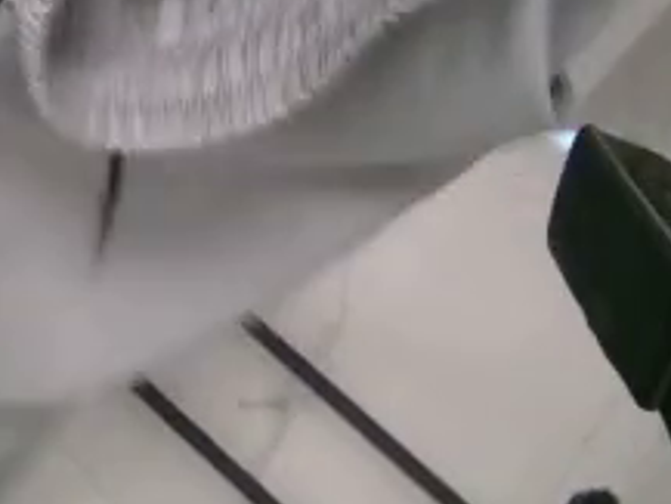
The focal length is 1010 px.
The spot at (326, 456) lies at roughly 107 centimeters from the camera.
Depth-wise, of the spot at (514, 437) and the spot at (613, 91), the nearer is the spot at (514, 437).
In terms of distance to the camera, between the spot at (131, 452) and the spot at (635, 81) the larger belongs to the spot at (635, 81).
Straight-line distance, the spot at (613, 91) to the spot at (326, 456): 61 centimeters.
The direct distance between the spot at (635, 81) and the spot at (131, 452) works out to 78 centimeters.
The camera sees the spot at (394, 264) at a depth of 122 centimeters.
